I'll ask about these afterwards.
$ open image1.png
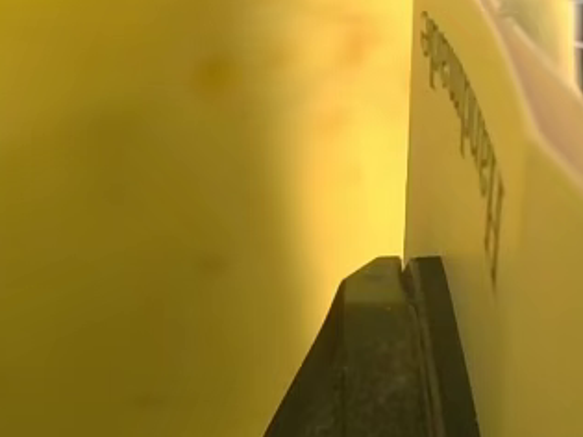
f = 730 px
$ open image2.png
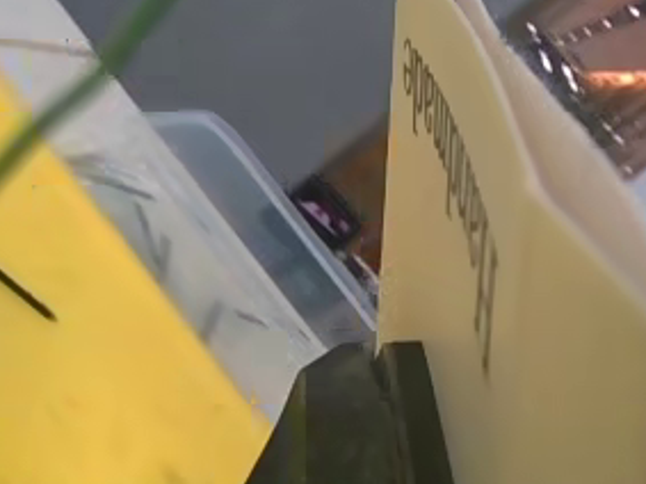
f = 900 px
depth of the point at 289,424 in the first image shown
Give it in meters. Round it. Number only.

0.07

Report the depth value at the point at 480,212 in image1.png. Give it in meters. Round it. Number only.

0.06

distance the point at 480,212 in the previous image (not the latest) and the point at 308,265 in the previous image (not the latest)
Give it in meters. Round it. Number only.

0.07

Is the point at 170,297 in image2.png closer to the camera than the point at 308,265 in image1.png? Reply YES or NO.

NO

